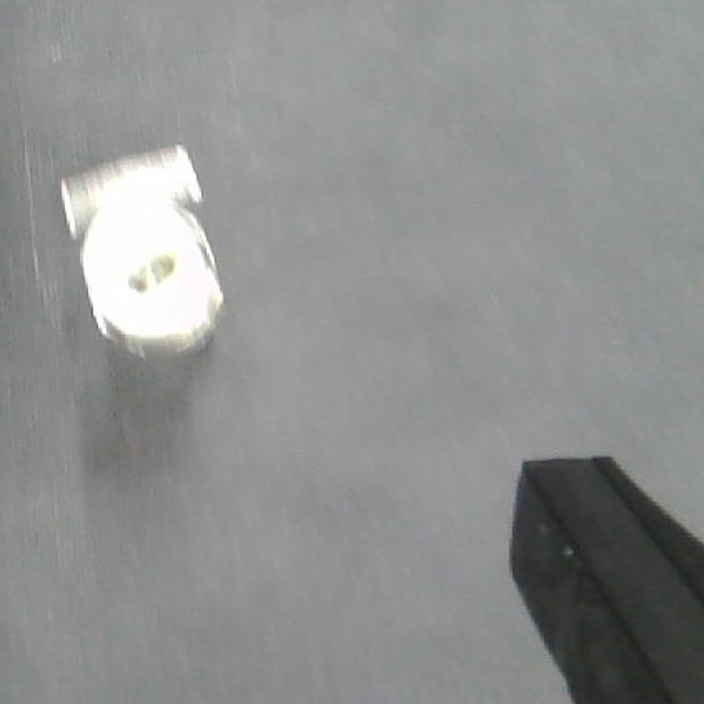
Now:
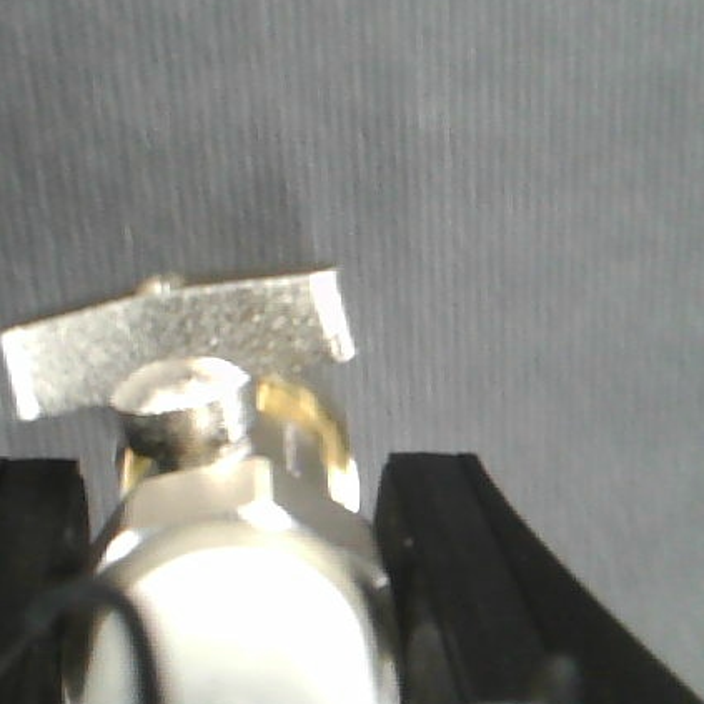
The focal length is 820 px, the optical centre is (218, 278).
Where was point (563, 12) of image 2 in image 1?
[340, 112]
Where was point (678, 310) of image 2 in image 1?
[414, 248]
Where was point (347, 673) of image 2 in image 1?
[192, 243]
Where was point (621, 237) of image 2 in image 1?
[380, 212]
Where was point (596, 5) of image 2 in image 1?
[355, 109]
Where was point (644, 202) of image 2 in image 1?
[389, 195]
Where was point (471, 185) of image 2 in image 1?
[307, 188]
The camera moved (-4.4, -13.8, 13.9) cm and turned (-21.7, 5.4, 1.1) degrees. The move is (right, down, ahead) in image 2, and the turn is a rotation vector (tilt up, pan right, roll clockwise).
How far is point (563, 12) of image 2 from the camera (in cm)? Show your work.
Match in image 1: (340, 112)
Lens distortion: small
With the camera's turn undone = (340, 112) rotated by (21.7, -5.4, -1.1) degrees = (268, -256)
Parallax in x = 268 − 563 = -295 px
Pixels from centre = 268 − 218 = 50 px
Depth = (focal length × move right − pixels from centre × move ahead) ÷ parallax = (820 × (-4.4) − 50 × 13.9) ÷ (-295) = (-3608 − 695) ÷ (-295) = -4303 ÷ (-295) = 14.6 cm
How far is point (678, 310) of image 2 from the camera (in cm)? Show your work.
Match in image 1: (414, 248)
Lens distortion: small
With the camera's turn undone = (414, 248) rotated by (21.7, -5.4, -1.1) degrees = (343, -83)
Parallax in y = -83 − 310 = -393 px
Pixels from centre = -83 − 278 = -361 px
Depth = (focal length × move down − pixels from centre × move ahead) ÷ parallax = (820 × (-13.8) − (-361) × 13.9) ÷ (-393) = (-11316 − (-5017.9)) ÷ (-393) = -6298.1 ÷ (-393) = 16.0 cm
